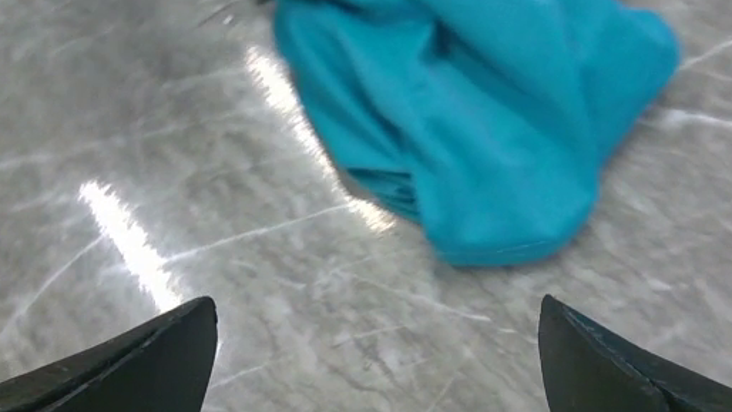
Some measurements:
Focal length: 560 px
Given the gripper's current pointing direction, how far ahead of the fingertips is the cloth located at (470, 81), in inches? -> About 6.8 inches.
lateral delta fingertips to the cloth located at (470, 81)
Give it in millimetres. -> 44 millimetres right.
